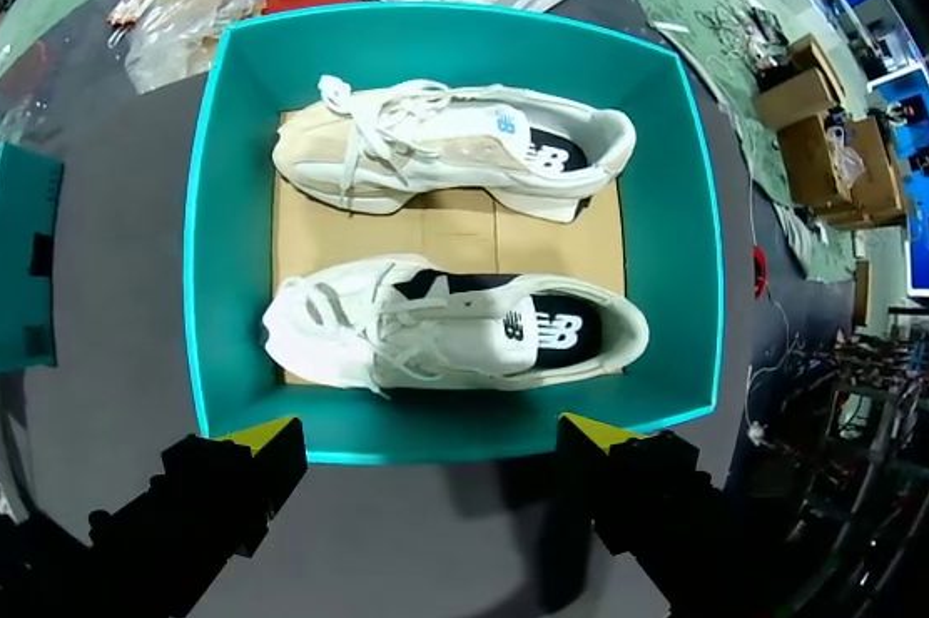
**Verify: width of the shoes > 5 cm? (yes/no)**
Yes.

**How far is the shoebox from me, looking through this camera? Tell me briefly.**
22.6 cm, roughly.

